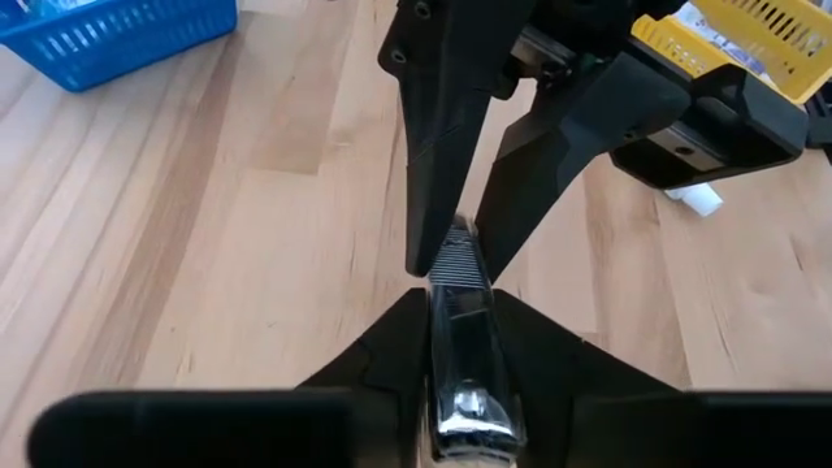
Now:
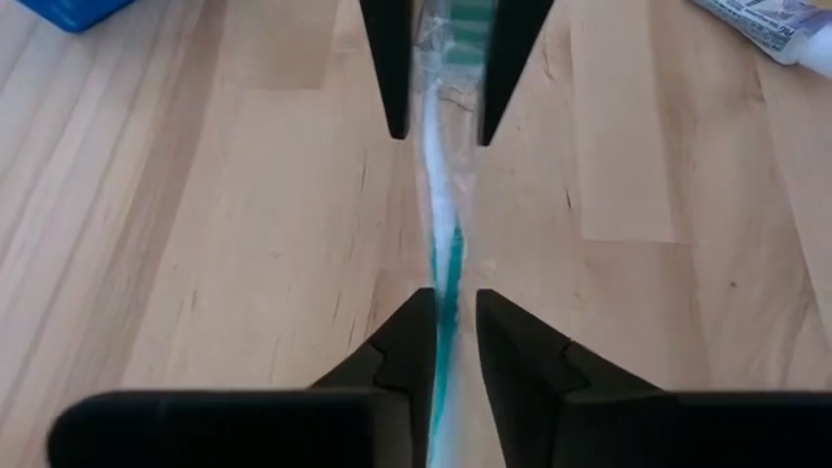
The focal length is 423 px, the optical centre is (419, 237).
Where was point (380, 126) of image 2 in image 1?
[367, 215]
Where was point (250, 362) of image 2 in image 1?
hidden
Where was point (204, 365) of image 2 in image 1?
hidden
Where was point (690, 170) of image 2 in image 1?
[609, 274]
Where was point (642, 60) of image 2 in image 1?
[576, 182]
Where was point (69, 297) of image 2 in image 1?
[58, 356]
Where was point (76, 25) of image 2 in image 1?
[77, 85]
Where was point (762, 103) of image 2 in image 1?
[657, 224]
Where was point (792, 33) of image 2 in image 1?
hidden
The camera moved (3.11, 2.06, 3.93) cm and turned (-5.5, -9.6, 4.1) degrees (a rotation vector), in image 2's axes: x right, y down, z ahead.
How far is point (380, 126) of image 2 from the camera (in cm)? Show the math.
In image 1: (367, 215)
Lens distortion: small
Without the rotation = (367, 215) rotated by (5.5, 9.6, -4.1) degrees = (435, 175)
Shift in x = 435 - 380 = 55 px
Pixels from centre = 435 - 419 = 16 px
Depth = (focal length * move right - pixels from centre * move ahead) / shift = (423 * 3.11 - 16 * 3.93) / 55 = (1315.53 - 62.88) / 55 = 1252.65 / 55 = 22.8 cm
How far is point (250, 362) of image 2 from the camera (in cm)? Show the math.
In image 1: hidden, so can't triangulate
Depth by eye: about 18.5 cm
